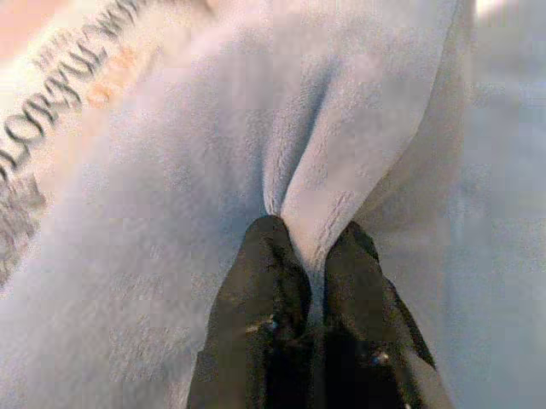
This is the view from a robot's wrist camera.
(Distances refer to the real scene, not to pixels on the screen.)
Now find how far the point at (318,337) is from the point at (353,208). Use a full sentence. distance from the point at (353,208) to the point at (318,337) is roughly 29 millimeters
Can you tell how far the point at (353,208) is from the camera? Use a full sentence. The range from the camera to the point at (353,208) is 79 millimeters.
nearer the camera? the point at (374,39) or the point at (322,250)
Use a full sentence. Weighing the point at (374,39) against the point at (322,250) for camera distance, the nearer is the point at (322,250).
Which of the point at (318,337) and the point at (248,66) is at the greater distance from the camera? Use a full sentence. Out of the point at (318,337) and the point at (248,66), the one further from the camera is the point at (248,66).
